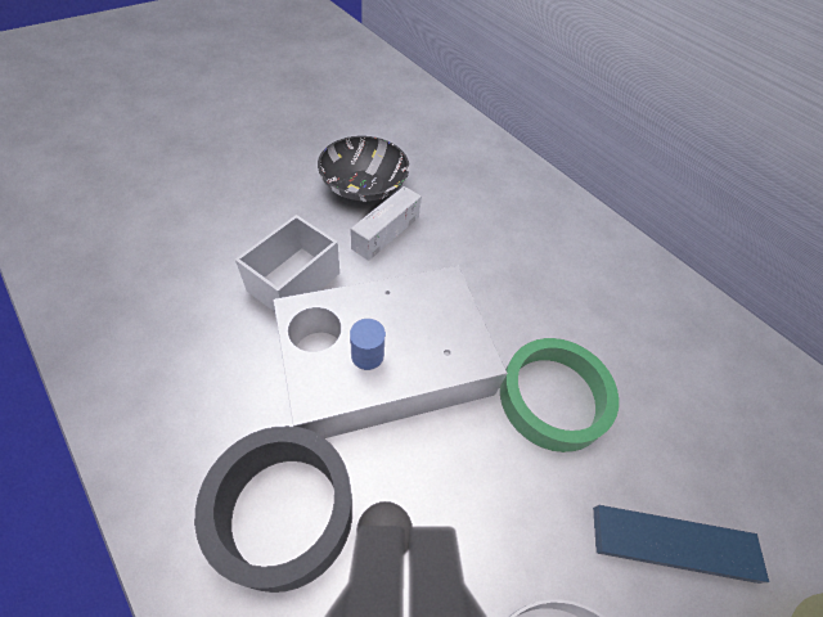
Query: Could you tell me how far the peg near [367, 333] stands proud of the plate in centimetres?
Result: 3.4
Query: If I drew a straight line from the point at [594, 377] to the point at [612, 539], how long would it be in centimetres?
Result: 13.0
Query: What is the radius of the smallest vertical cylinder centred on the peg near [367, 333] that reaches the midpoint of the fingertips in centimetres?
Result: 16.6
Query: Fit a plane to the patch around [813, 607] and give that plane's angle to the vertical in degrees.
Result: 0
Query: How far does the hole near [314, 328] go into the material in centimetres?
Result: 4.1
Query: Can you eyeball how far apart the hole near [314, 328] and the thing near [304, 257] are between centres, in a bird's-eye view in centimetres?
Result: 8.7
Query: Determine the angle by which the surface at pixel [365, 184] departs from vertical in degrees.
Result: 90
